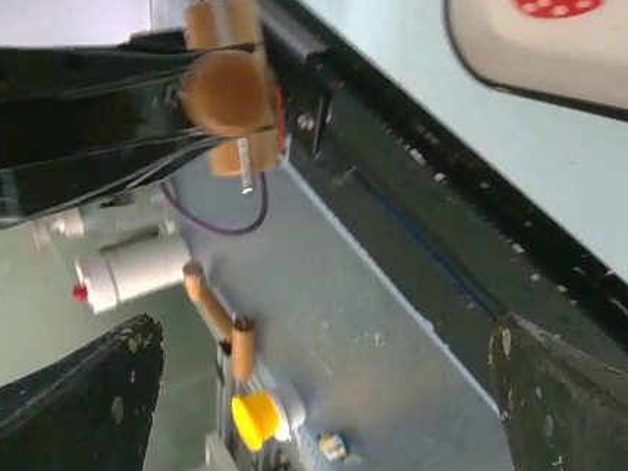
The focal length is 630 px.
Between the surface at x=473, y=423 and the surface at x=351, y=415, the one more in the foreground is the surface at x=473, y=423.
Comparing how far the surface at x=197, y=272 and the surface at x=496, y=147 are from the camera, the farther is the surface at x=197, y=272.
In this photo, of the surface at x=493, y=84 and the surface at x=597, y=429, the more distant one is the surface at x=493, y=84.
